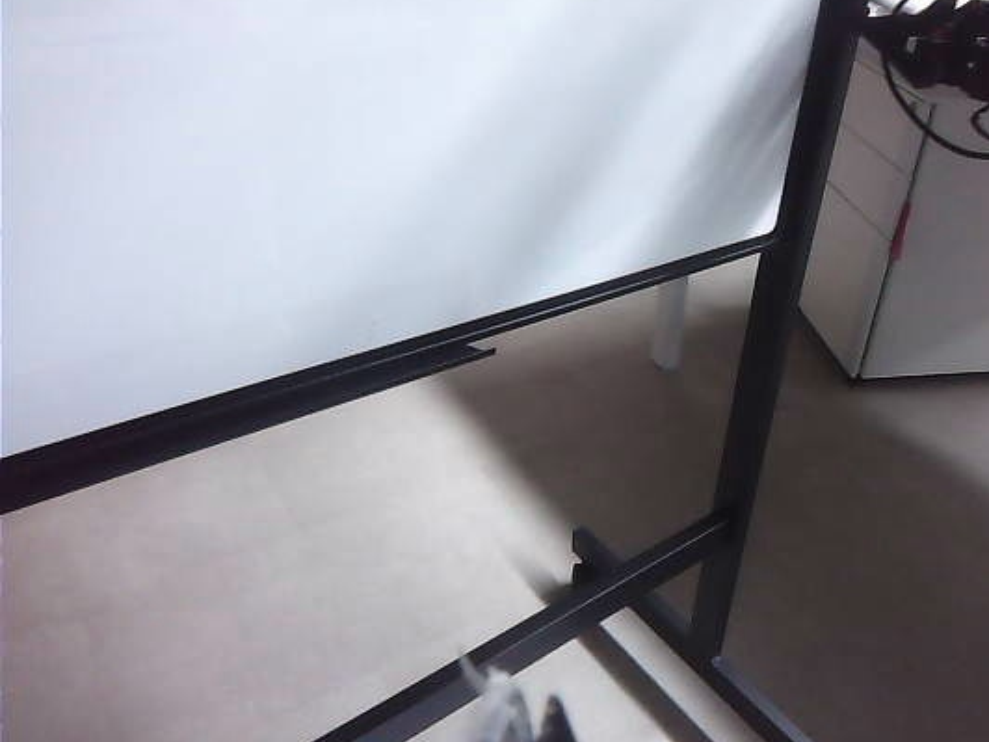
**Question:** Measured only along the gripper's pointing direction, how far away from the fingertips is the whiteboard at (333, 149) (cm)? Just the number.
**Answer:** 39.0

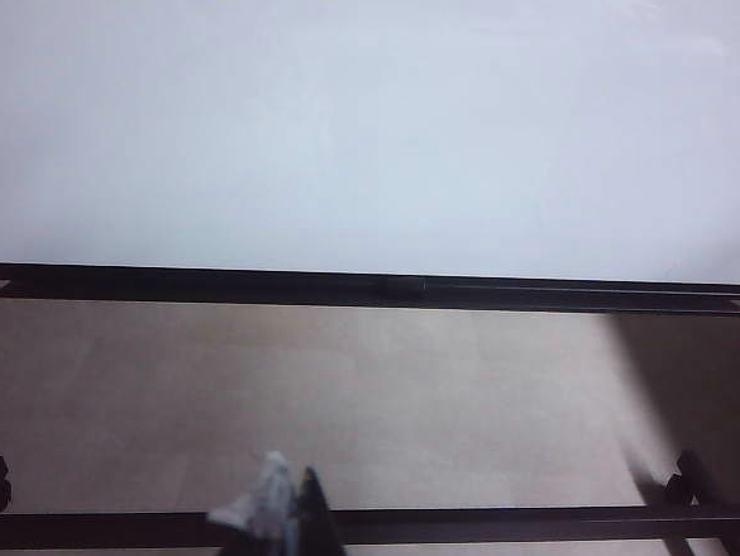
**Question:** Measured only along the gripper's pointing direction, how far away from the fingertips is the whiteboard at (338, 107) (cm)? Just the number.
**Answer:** 32.7

